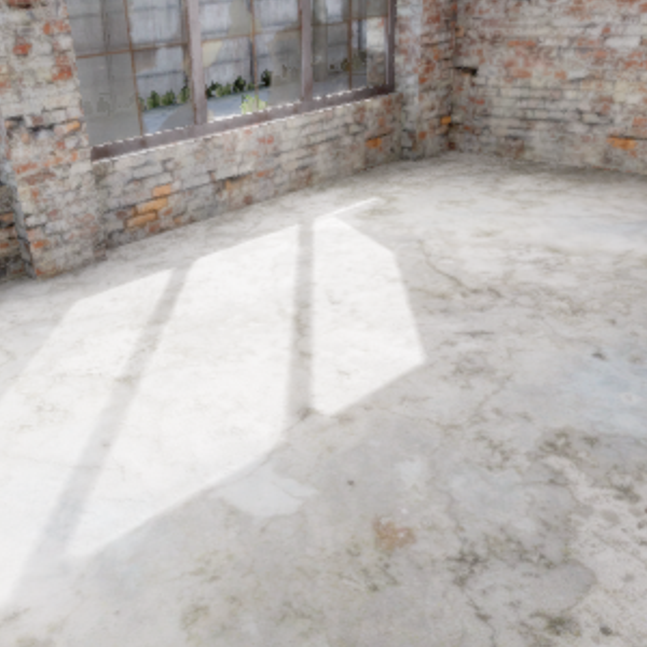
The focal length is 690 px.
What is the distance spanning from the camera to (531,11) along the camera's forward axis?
23.3ft

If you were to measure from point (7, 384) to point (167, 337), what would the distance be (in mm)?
945

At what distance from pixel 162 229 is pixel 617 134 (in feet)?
14.2

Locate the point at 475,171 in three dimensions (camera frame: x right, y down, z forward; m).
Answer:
(1.45, -1.52, 7.28)

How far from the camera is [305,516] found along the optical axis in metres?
2.61

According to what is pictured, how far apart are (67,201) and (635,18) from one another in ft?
16.8

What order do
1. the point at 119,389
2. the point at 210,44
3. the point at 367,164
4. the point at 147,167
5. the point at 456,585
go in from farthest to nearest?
1. the point at 210,44
2. the point at 367,164
3. the point at 147,167
4. the point at 119,389
5. the point at 456,585

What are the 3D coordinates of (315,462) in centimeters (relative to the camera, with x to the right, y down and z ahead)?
(-5, 59, 291)

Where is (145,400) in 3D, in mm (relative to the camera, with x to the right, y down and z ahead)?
(-904, 386, 3353)

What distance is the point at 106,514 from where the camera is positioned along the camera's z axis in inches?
102

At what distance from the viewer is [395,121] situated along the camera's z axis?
25.2 ft

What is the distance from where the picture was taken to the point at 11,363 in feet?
12.1

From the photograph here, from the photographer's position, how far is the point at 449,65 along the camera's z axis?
7756mm

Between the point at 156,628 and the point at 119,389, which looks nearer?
the point at 156,628

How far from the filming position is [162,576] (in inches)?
91.0

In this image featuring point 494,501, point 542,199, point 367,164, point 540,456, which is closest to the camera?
point 494,501

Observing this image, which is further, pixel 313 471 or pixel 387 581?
pixel 313 471

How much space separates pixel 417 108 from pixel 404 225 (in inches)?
92.1

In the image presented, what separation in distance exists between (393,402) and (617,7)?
503cm

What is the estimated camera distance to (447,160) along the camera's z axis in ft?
25.4

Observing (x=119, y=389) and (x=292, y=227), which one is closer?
(x=119, y=389)

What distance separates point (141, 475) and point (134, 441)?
0.87 feet

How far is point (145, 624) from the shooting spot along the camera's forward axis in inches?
83.9
